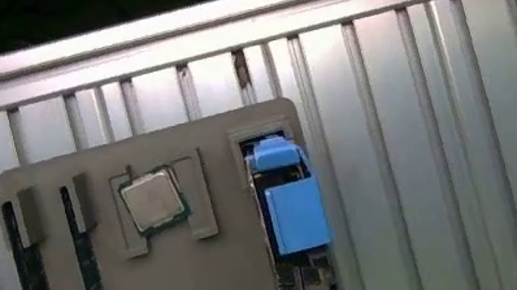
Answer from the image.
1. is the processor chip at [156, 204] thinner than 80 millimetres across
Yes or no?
Yes.
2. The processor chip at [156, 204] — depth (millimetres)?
333 millimetres.
